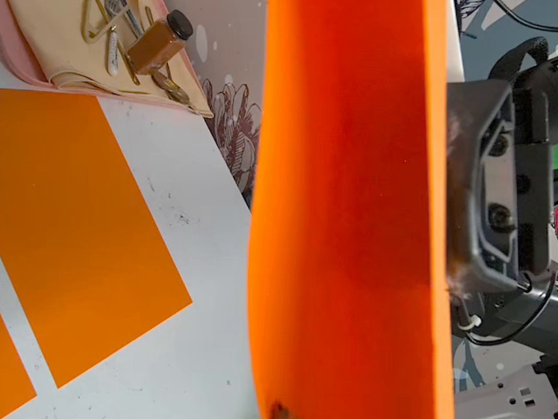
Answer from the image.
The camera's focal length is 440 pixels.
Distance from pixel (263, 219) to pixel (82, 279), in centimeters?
Best guess: 41.8 cm.
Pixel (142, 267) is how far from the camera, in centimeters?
Roughly 53.7 cm from the viewpoint.
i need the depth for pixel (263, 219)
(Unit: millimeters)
About 102 mm from the camera.
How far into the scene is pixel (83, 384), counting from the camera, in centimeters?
Roughly 41.7 cm from the viewpoint.
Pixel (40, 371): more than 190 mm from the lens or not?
Yes
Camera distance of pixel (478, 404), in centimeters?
About 46.3 cm from the camera.
